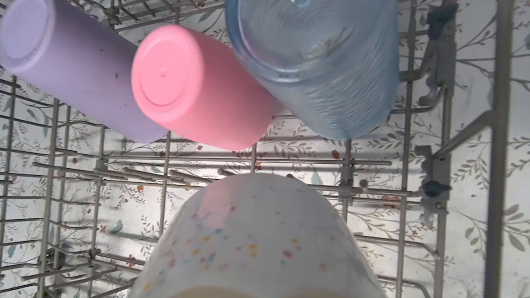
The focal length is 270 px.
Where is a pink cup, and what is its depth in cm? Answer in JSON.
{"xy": [197, 93], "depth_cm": 16.9}
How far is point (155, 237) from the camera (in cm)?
35.4
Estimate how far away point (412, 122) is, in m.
0.248
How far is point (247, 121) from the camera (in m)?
0.219
